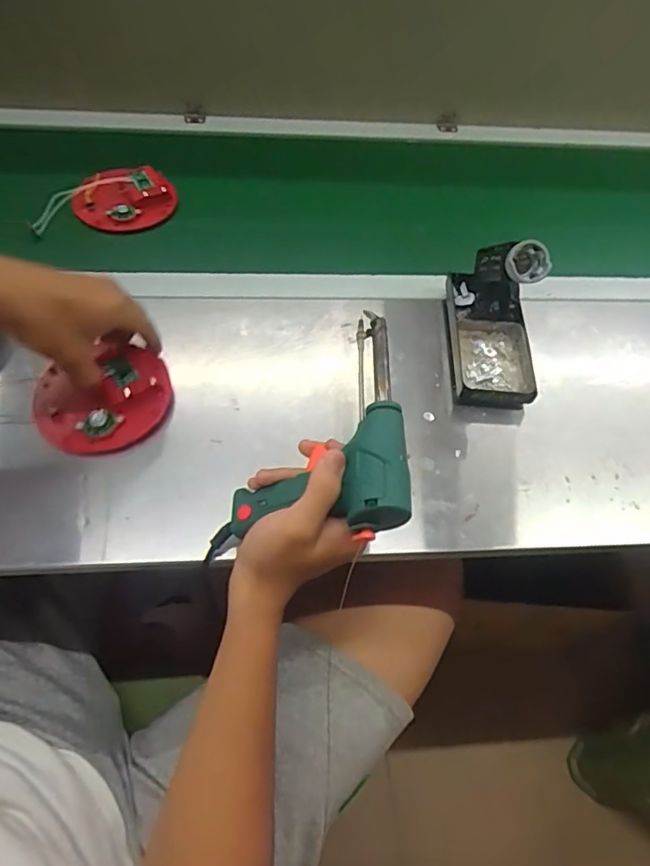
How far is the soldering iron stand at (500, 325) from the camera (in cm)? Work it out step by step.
Endpoints: (501, 243), (488, 407)
Physical size ≈ 16.5 cm
Apparent size = √((501 − 488)² + (407 − 243)²) = 165 px
Focal length ≈ 540 px
Distance from the camera = focal length × physical size / apparent size = 540 × 16.5 / 165 = 54.0 cm
